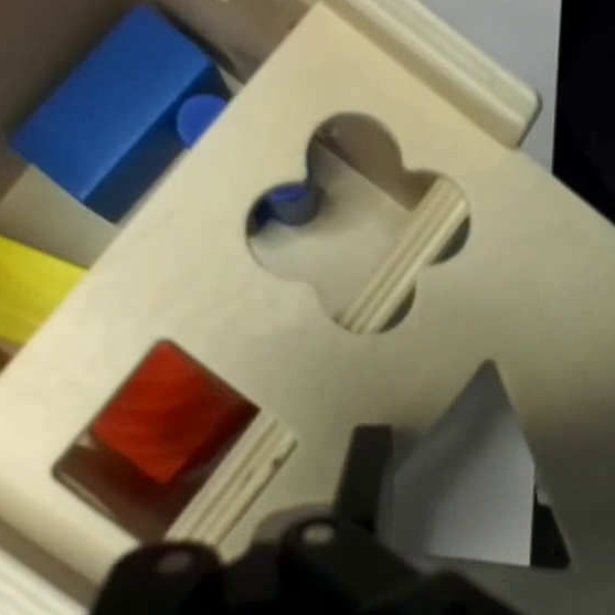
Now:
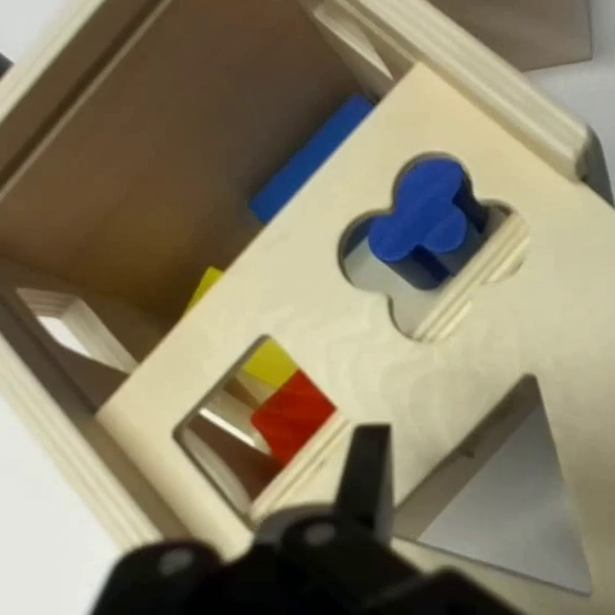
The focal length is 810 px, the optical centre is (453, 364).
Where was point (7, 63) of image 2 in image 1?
out of view
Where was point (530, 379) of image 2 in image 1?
moved
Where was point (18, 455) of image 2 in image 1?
out of view
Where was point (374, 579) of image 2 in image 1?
on the gripper
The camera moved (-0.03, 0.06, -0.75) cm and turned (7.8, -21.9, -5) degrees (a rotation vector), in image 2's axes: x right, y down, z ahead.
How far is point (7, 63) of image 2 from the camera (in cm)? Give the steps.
In image 1: out of view, so can't triangulate
Depth by eye ≈ 28.7 cm
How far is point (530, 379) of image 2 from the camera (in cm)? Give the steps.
In image 1: it moved, so can't triangulate
Depth by eye ≈ 18.4 cm
